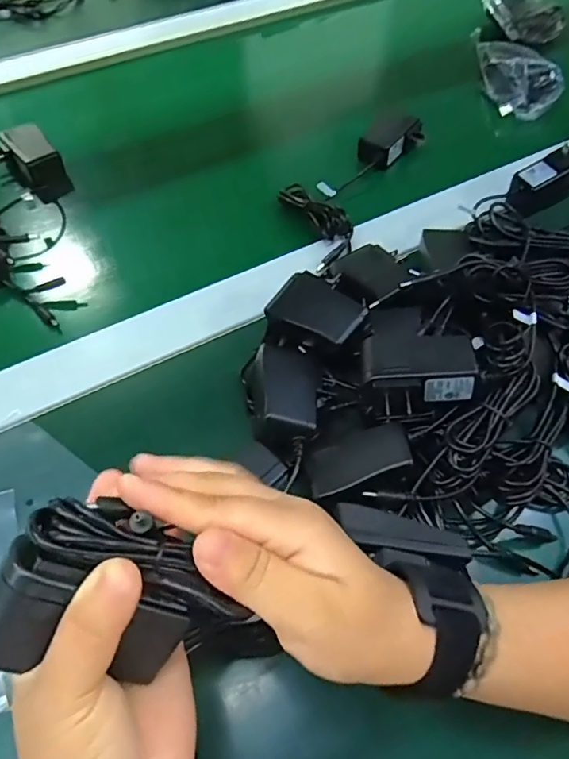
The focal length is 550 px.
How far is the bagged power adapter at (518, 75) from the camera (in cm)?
65.0
